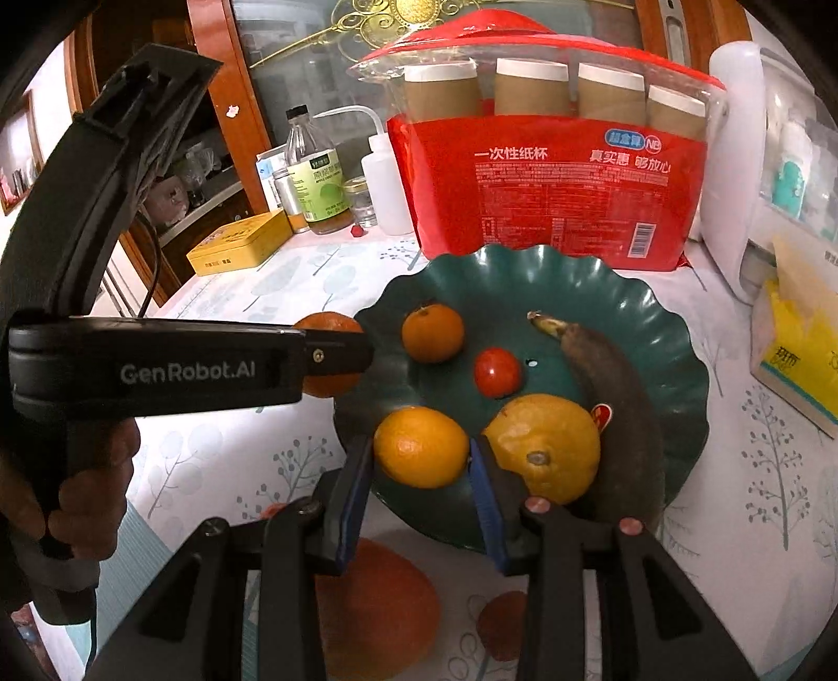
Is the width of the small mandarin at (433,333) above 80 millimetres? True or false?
False

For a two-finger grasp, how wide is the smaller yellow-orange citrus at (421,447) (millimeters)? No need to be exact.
35 millimetres

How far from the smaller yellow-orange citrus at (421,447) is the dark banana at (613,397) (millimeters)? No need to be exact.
101 millimetres

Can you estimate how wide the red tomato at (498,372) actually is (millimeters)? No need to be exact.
28 millimetres

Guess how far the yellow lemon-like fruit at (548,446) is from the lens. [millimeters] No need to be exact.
115 millimetres

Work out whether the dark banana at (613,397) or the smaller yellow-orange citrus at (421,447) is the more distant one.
The dark banana

